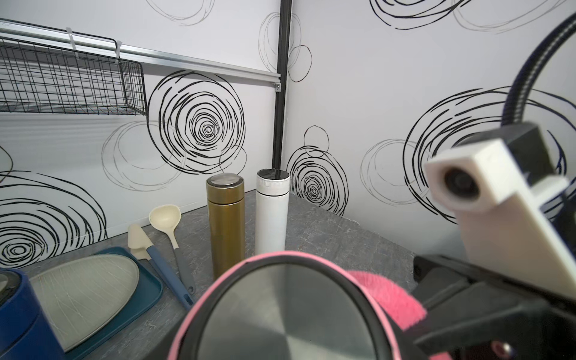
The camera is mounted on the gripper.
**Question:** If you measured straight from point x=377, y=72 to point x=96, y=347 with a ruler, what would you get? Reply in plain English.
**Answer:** roughly 819 mm

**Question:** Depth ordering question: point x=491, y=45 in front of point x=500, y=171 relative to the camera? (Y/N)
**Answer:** N

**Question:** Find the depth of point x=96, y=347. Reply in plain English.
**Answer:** 302 mm, roughly.

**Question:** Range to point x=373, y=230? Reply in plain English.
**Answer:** I'd estimate 695 mm.

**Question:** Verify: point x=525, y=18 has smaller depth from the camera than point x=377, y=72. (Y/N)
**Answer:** Y

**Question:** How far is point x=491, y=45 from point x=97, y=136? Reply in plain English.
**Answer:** About 916 mm, straight-line.

